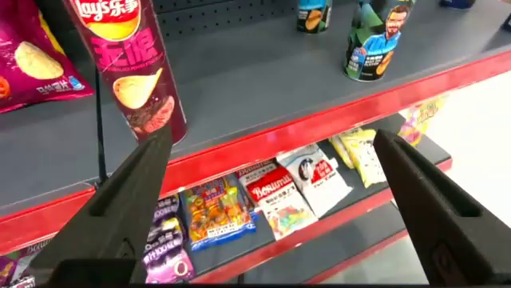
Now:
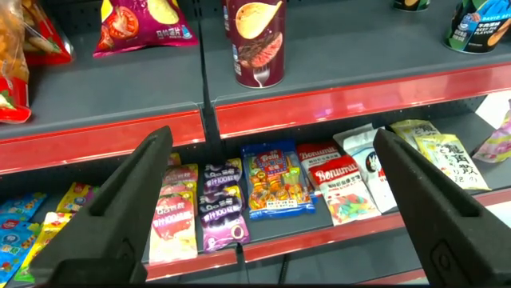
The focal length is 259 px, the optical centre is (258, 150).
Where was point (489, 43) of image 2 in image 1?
[378, 72]
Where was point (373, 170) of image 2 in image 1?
[306, 178]
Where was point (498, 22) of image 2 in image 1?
[381, 56]
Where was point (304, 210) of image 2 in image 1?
[245, 230]
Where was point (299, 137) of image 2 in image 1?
hidden
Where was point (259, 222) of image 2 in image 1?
[203, 251]
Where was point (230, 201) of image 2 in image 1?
[170, 235]
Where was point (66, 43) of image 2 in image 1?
out of view
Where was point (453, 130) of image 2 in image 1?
[373, 125]
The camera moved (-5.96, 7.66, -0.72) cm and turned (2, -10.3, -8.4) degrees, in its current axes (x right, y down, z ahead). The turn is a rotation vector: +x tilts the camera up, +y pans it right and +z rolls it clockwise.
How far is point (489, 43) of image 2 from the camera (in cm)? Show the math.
Match in image 1: (378, 72)
Lens distortion: small
Without the rotation = (378, 72) rotated by (-2, 10.3, 8.4) degrees = (450, 97)
Shift in y = 97 - 43 = 54 px
Pixels from centre = 97 - 150 = -53 px
Depth = (focal length * move down - pixels from centre * move ahead) / shift = (259 * 7.66 - (-53) * (-0.72)) / 54 = (1983.94 - 38.16) / 54 = 1945.78 / 54 = 36.0 cm
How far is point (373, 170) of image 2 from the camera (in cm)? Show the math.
Match in image 1: (306, 178)
Lens distortion: small
Without the rotation = (306, 178) rotated by (-2, 10.3, 8.4) degrees = (351, 199)
Shift in y = 199 - 170 = 29 px
Pixels from centre = 199 - 150 = 49 px
Depth = (focal length * move down - pixels from centre * move ahead) / shift = (259 * 7.66 - 49 * (-0.72)) / 29 = (1983.94 - (-35.28)) / 29 = 2019.22 / 29 = 69.6 cm
